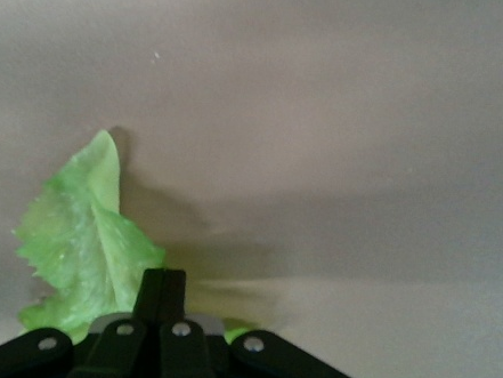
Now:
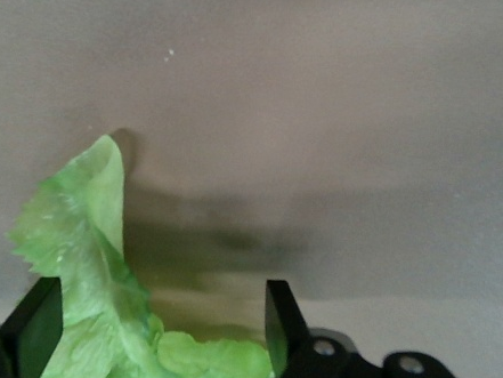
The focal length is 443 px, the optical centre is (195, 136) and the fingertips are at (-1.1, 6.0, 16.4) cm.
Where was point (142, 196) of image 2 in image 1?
[137, 191]
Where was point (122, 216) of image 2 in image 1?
[119, 210]
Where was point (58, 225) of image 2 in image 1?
[61, 223]
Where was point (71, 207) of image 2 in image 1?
[72, 205]
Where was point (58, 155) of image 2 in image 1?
[61, 156]
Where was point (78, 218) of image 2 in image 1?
[79, 216]
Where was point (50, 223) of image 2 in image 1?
[54, 221]
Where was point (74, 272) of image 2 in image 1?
[75, 271]
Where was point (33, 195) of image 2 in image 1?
[38, 195]
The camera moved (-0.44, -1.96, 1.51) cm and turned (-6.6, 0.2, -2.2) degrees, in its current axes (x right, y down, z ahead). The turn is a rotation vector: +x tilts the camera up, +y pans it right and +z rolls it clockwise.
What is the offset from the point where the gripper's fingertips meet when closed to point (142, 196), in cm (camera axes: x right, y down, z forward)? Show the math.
Same point in image 1: (137, 191)
Lens distortion: small
With the camera's turn undone = (137, 191) rotated by (6.6, -0.2, 2.2) degrees = (135, 137)
Disparity in y = 137 - 196 = -59 px
Pixels from centre = 137 - 136 = 1 px
Depth = (focal length * move down - pixels from centre * move ahead) / disparity = (443 * (-1.96) - 1 * 1.51) / (-59) = (-868.28 - 1.51) / (-59) = -869.79 / (-59) = 14.7 cm
Right of the camera = (x - centre x) * depth / focal length = (142 - 195) * 14.7 / 443 = -1.8 cm
Down from the camera = (y - centre y) * depth / focal length = (196 - 136) * 14.7 / 443 = 2.0 cm
From the fingertips = (right, down, depth) - fingertips = (-1.8, 2.0, 14.7) - (-1.1, 6.0, 16.4) = (-0.7, -4.0, -1.7) cm
Would the fingertips close on that exact spot? no
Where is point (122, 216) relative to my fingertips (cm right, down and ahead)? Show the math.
Same point in image 1: (119, 210)
Lens distortion: small
With the camera's turn undone = (119, 210) rotated by (6.6, -0.2, 2.2) degrees = (117, 155)
Disparity in y = 155 - 216 = -61 px
Pixels from centre = 155 - 136 = 19 px
Depth = (focal length * move down - pixels from centre * move ahead) / disparity = (443 * (-1.96) - 19 * 1.51) / (-61) = (-868.28 - 28.69) / (-61) = -896.97 / (-61) = 14.7 cm
Right of the camera = (x - centre x) * depth / focal length = (122 - 195) * 14.7 / 443 = -2.4 cm
Down from the camera = (y - centre y) * depth / focal length = (216 - 136) * 14.7 / 443 = 2.7 cm
From the fingertips = (right, down, depth) - fingertips = (-2.4, 2.7, 14.7) - (-1.1, 6.0, 16.4) = (-1.3, -3.3, -1.7) cm
Would the fingertips close on that exact spot? no
